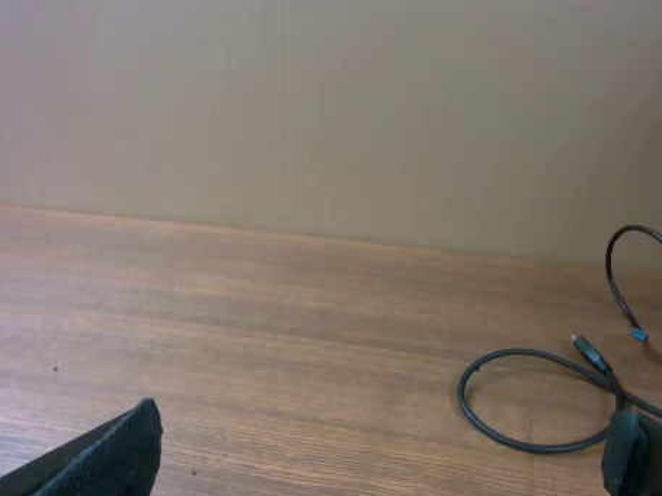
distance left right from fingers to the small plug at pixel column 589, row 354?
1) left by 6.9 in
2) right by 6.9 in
2)
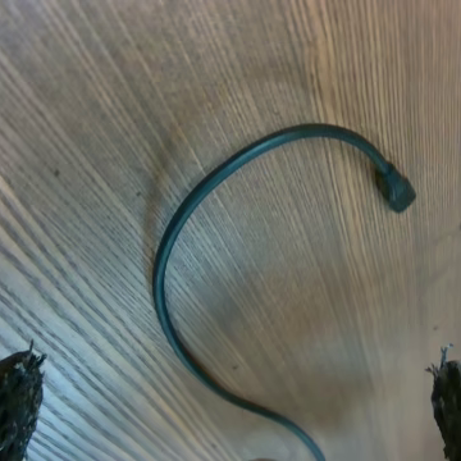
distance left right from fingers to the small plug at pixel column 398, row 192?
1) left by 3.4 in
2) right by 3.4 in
2)
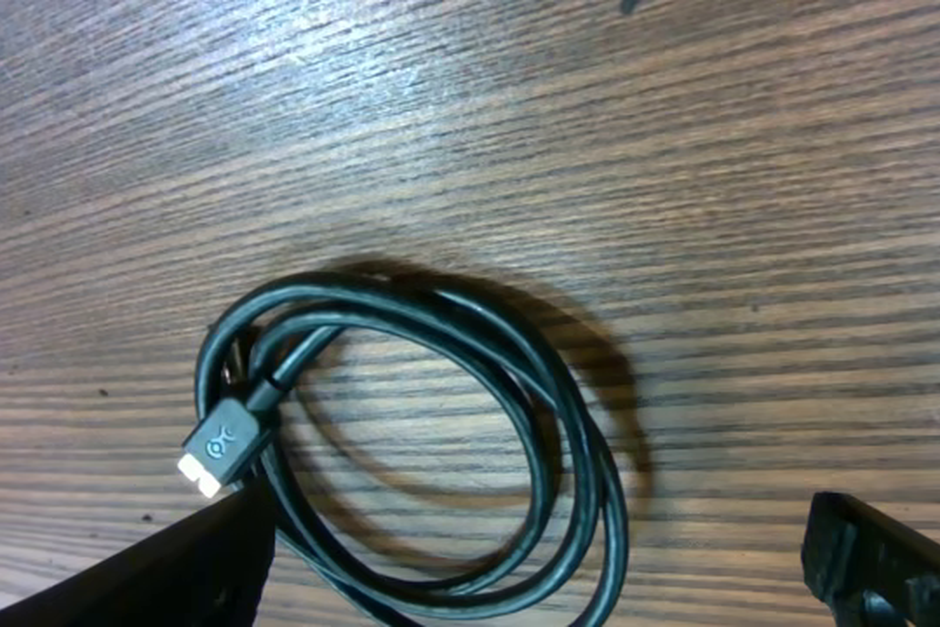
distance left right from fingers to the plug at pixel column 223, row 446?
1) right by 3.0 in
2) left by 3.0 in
2)
